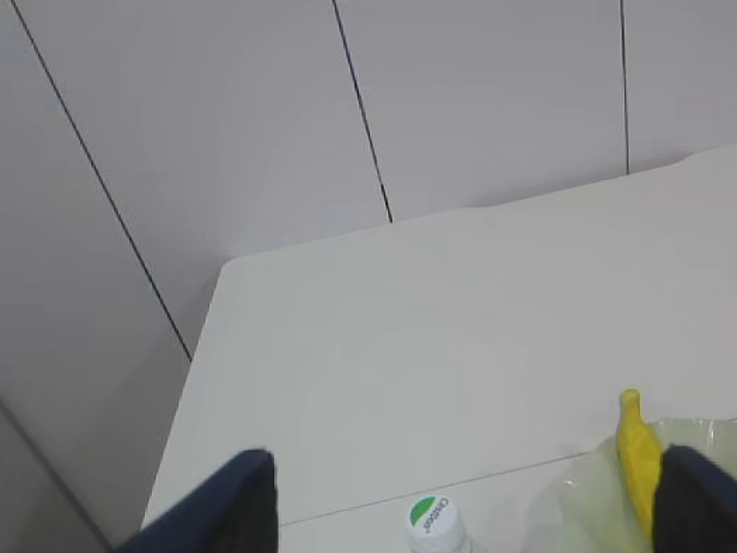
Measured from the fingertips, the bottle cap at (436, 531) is 27 cm away.
